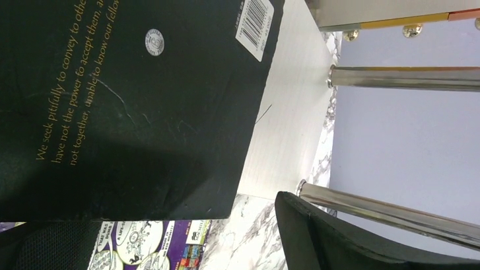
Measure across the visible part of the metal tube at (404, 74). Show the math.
True size: about 2.4 cm
Edges: (404, 67), (404, 88)
Size in the image = 88 - 67 = 21 px
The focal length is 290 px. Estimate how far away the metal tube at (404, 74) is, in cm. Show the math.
Depth = focal length * true size / size in the image = 290 * 2.4 / 21 = 33.1 cm
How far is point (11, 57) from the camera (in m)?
0.08
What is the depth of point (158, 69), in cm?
11.7
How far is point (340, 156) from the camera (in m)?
0.72
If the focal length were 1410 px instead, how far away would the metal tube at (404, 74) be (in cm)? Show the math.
Depth = focal length * true size / size in the image = 1410 * 2.4 / 21 = 161.1 cm
